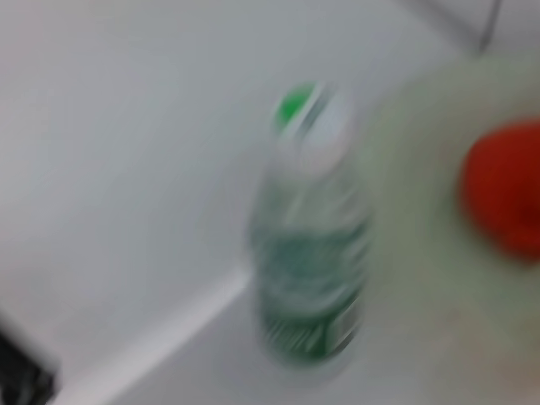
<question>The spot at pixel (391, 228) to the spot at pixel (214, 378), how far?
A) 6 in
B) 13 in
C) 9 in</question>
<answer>A</answer>
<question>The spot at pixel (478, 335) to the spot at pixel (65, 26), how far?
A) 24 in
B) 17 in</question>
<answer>B</answer>
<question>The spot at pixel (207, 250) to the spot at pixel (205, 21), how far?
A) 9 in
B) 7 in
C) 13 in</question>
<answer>A</answer>
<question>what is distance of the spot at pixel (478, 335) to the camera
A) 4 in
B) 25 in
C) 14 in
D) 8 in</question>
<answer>C</answer>
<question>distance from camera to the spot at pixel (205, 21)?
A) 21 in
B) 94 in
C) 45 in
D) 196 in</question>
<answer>A</answer>
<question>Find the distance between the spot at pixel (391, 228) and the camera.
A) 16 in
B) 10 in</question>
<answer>A</answer>
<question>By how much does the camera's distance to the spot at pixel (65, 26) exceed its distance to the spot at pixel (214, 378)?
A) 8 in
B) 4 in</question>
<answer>A</answer>
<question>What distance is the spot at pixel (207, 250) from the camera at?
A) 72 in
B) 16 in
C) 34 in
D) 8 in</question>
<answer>B</answer>
